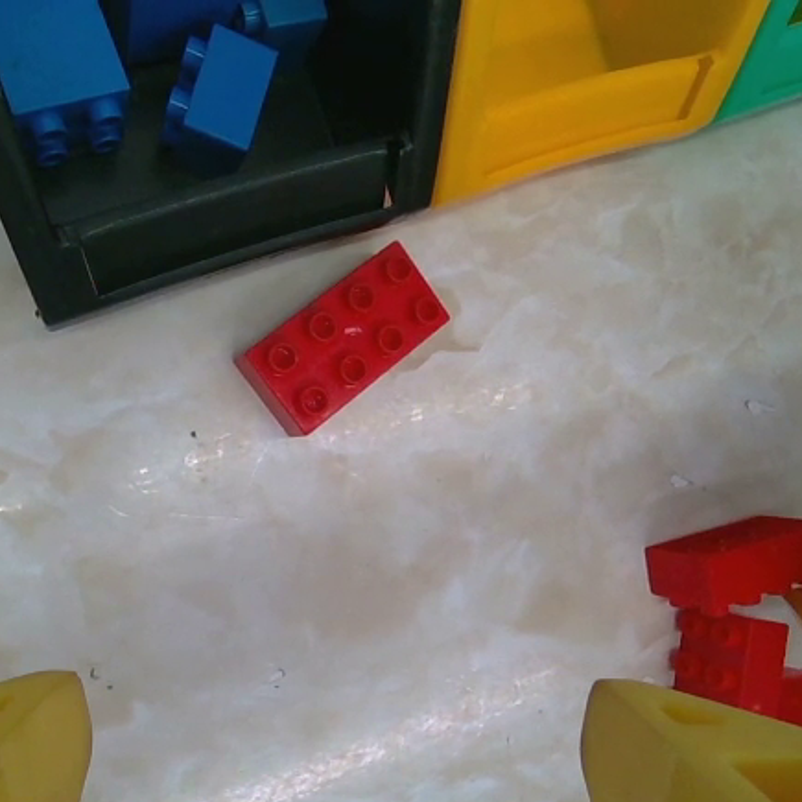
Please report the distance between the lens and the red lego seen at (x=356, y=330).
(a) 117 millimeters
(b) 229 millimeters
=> b
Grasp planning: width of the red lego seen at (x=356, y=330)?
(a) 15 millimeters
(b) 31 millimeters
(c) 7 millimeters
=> b
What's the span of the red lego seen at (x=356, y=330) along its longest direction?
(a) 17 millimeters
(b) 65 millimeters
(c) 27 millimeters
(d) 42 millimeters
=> b
